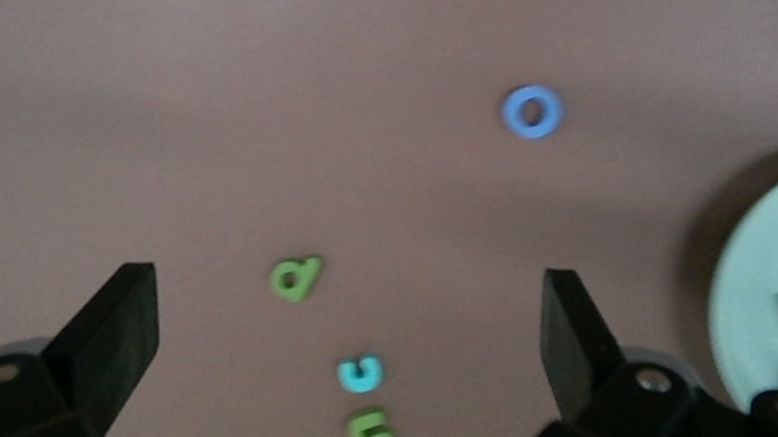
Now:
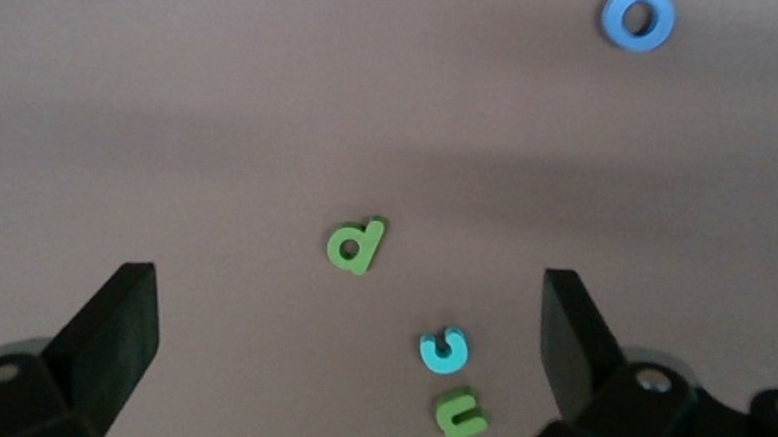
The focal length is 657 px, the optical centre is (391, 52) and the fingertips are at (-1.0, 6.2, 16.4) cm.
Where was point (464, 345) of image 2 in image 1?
[379, 369]
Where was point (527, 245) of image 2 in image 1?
[438, 289]
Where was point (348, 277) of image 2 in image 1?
[285, 304]
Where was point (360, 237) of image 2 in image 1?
[299, 270]
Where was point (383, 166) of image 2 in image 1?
[323, 212]
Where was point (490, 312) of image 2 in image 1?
[403, 343]
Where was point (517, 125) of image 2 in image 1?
[433, 188]
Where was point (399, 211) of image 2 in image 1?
[333, 252]
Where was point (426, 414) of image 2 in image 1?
[340, 427]
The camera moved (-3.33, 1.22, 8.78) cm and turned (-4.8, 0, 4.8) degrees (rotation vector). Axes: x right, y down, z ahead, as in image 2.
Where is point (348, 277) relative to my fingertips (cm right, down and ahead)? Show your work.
In image 1: (285, 304)
Lens distortion: small
With the camera's turn undone = (285, 304) rotated by (4.8, 0, -4.8) degrees = (307, 250)
Shift in x = 307 - 348 = -41 px
Pixels from centre = 307 - 391 = -84 px
Depth = (focal length * move right - pixels from centre * move ahead) / shift = (657 * (-3.33) - (-84) * 8.78) / (-41) = (-2187.81 - (-737.52)) / (-41) = -1450.29 / (-41) = 35.4 cm
Right of the camera = (x - centre x) * depth / focal length = (348 - 391) * 35.4 / 657 = -2.3 cm
Down from the camera = (y - centre y) * depth / focal length = (277 - 52) * 35.4 / 657 = 12.1 cm
Offset = (right, down, depth) - fingertips = (-2.3, 12.1, 35.4) - (-1.0, 6.2, 16.4) = (-1.3, 5.9, 19.0) cm
Would closing now pinch that exact spot? no
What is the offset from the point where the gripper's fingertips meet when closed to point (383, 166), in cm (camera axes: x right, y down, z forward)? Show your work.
In image 1: (323, 212)
Lens distortion: small
With the camera's turn undone = (323, 212) rotated by (4.8, 0, -4.8) degrees = (335, 160)
Shift in x = 335 - 383 = -48 px
Pixels from centre = 335 - 391 = -56 px
Depth = (focal length * move right - pixels from centre * move ahead) / shift = (657 * (-3.33) - (-56) * 8.78) / (-48) = (-2187.81 - (-491.68)) / (-48) = -1696.13 / (-48) = 35.3 cm
Right of the camera = (x - centre x) * depth / focal length = (383 - 391) * 35.3 / 657 = -0.4 cm
Down from the camera = (y - centre y) * depth / focal length = (166 - 52) * 35.3 / 657 = 6.1 cm
Offset = (right, down, depth) - fingertips = (-0.4, 6.1, 35.3) - (-1.0, 6.2, 16.4) = (0.6, -0.1, 18.9) cm
Would closing now pinch that exact spot? no
